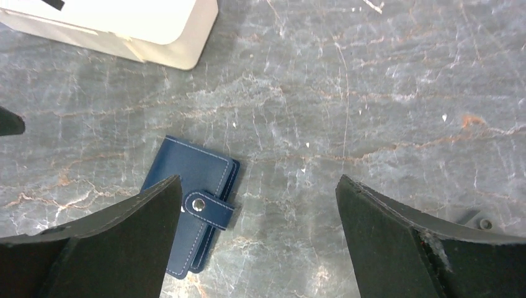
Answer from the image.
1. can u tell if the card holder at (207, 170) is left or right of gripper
Left, judging by the image.
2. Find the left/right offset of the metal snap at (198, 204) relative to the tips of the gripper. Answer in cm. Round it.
5 cm left or so.
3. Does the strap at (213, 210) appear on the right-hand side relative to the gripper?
no
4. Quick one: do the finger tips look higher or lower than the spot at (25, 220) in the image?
The finger tips are higher in the image.
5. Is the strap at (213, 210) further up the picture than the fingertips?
No.
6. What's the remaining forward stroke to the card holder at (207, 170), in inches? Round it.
2 in along the approach axis.
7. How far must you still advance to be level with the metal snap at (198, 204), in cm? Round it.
The metal snap at (198, 204): 2 cm.
